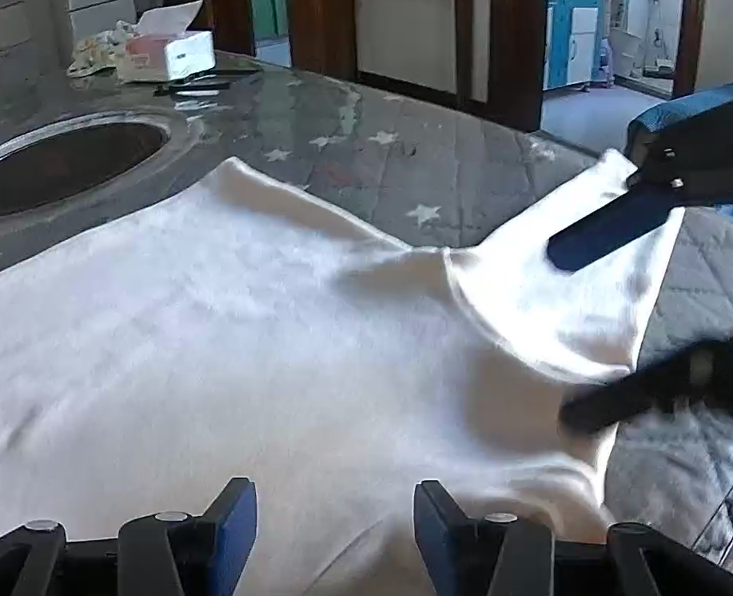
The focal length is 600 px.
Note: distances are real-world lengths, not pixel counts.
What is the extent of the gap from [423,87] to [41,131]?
7.285 feet

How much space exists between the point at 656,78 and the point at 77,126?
3.860m

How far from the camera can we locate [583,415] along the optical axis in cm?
17.8

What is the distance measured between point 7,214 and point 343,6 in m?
2.684

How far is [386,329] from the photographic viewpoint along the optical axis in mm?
270

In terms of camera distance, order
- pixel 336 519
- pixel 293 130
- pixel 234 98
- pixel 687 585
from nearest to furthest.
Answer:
1. pixel 687 585
2. pixel 336 519
3. pixel 293 130
4. pixel 234 98

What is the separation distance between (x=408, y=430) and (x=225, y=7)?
417.8 centimetres

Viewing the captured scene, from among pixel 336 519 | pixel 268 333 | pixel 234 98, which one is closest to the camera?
pixel 336 519

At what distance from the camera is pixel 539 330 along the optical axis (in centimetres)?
26.5

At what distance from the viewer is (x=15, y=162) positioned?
53.7 centimetres

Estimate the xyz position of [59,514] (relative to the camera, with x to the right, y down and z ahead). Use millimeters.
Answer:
(-110, 76, 183)

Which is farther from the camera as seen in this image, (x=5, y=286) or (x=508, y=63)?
(x=508, y=63)

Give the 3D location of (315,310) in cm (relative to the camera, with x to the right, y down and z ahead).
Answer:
(-2.4, 0.6, 28.4)

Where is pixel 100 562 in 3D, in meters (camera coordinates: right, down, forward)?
(-0.043, 0.042, 0.082)

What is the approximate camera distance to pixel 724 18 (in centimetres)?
142.3

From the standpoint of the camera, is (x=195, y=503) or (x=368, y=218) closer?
(x=195, y=503)

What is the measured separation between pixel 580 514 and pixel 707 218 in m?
0.306

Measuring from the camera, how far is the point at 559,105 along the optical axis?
285.5 cm

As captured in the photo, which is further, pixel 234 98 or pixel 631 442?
pixel 234 98

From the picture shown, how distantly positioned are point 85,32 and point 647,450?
13.816ft

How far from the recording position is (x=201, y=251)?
1.095 feet

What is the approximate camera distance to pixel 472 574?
0.307ft

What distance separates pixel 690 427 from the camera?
8.60 inches
